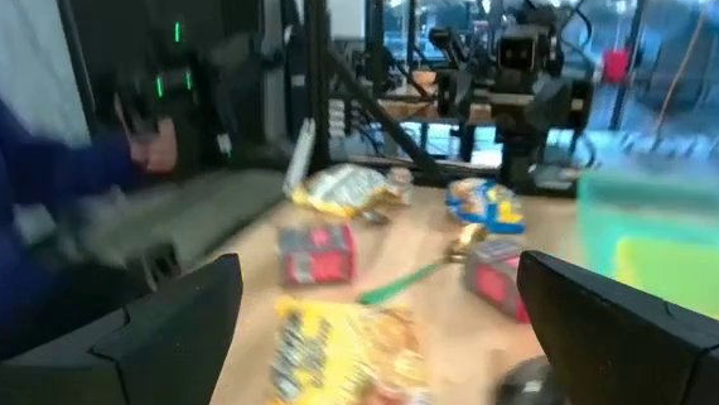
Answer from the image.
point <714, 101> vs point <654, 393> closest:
point <654, 393>
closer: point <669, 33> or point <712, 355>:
point <712, 355>
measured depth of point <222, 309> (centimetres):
9.2
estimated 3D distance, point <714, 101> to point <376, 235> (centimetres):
449.5
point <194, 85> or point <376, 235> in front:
point <376, 235>
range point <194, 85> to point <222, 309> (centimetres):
80.9
